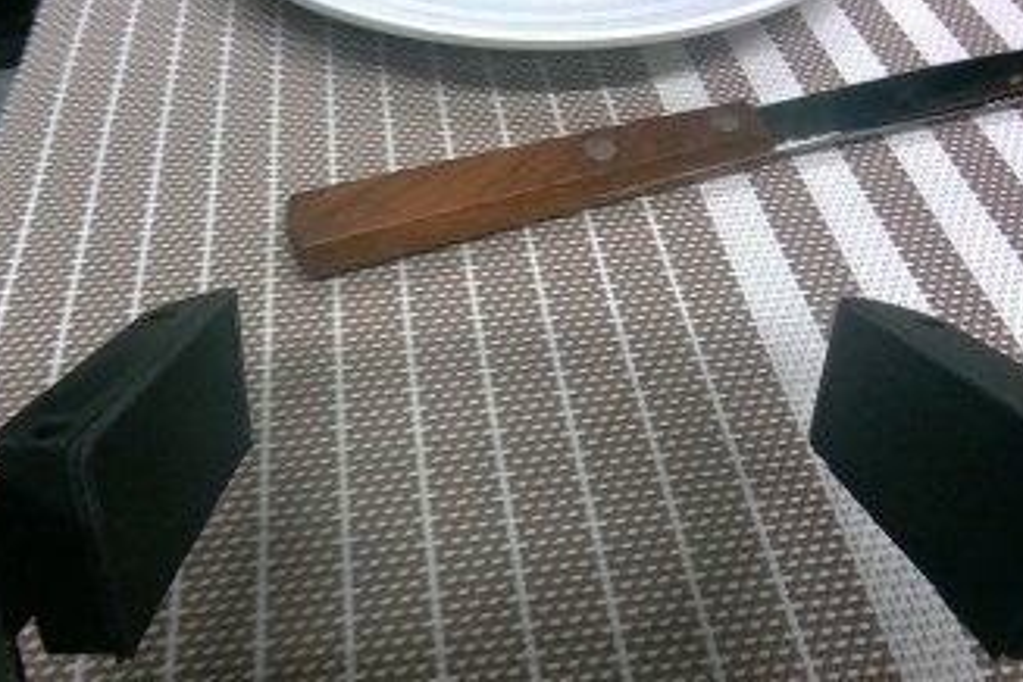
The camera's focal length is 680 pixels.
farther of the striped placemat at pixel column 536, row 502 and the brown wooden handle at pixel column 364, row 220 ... The brown wooden handle.
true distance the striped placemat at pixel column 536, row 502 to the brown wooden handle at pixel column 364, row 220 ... 0.06 m.
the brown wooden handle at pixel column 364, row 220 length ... 0.10 m.
